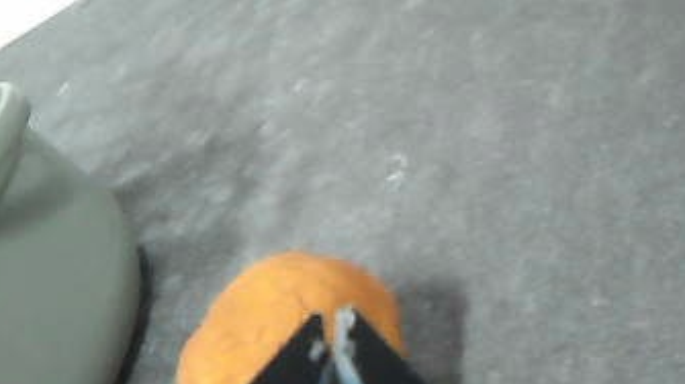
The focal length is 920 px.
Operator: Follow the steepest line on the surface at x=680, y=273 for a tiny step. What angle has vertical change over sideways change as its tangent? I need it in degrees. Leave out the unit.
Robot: 0
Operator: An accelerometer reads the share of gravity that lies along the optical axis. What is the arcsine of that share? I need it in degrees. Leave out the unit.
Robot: 31
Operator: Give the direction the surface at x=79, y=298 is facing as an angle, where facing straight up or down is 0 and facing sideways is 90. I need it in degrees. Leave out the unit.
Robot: 88
